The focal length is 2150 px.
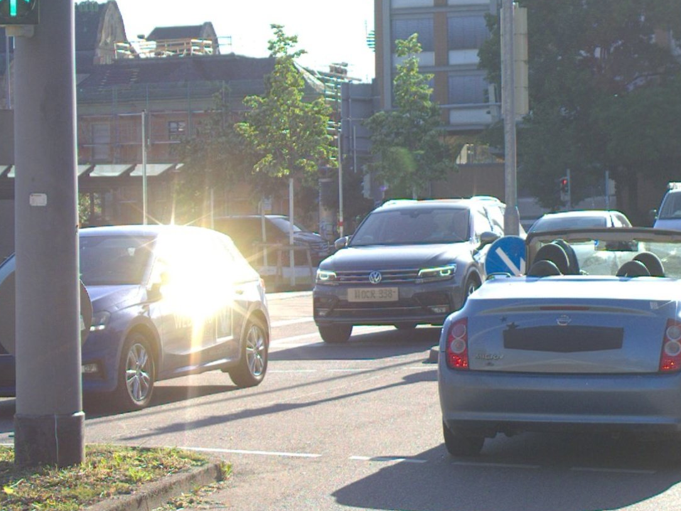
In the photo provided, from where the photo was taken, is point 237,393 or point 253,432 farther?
point 237,393

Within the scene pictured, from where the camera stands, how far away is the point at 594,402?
12176mm

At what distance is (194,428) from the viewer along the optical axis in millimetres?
15089

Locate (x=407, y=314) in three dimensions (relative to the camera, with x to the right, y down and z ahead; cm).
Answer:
(77, 67, 2469)

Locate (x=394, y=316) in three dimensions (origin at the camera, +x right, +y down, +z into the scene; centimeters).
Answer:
(62, 69, 2472)

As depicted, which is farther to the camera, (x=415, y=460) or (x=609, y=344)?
(x=415, y=460)

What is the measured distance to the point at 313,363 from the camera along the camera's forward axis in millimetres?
21882

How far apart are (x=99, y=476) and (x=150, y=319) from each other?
5631mm

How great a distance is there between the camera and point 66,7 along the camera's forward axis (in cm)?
1131

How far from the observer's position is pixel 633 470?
1272 centimetres

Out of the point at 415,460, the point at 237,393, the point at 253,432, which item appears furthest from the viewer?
the point at 237,393

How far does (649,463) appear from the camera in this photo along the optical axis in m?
13.1

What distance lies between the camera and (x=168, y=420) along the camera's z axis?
51.3 ft

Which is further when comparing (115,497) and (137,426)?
(137,426)

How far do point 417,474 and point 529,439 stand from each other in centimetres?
69

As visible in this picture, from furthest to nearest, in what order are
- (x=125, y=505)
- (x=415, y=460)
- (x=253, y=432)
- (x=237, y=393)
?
(x=237, y=393) > (x=253, y=432) > (x=415, y=460) > (x=125, y=505)

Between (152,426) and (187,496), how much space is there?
4232mm

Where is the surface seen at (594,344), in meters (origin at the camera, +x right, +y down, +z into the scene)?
(1.44, 0.50, 12.24)

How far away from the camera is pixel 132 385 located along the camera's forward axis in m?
16.4

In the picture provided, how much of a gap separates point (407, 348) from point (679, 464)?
11192mm

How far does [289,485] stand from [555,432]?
1559mm

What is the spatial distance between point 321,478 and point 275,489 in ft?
2.12

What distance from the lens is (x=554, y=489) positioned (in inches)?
473
